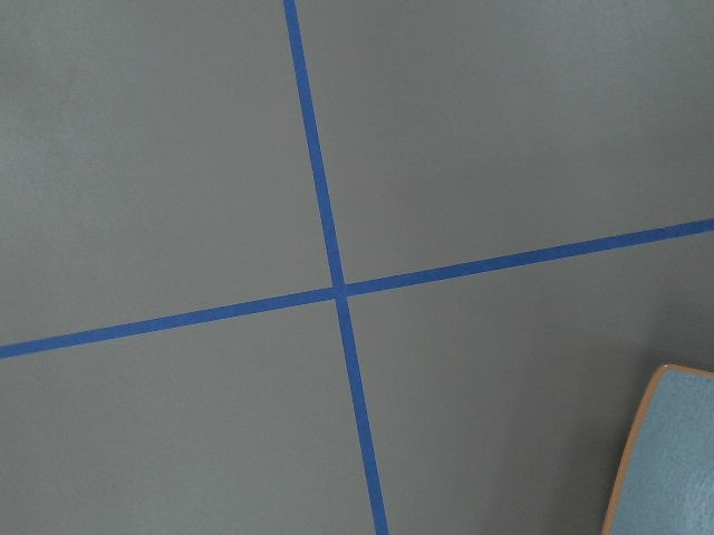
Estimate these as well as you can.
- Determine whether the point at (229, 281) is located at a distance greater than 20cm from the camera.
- Yes.
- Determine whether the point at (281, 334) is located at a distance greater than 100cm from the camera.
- No.
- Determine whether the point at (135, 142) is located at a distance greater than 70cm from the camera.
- No.
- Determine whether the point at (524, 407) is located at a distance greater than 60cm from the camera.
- No.
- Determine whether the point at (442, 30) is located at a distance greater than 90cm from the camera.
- No.
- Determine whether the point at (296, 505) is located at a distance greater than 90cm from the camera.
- No.
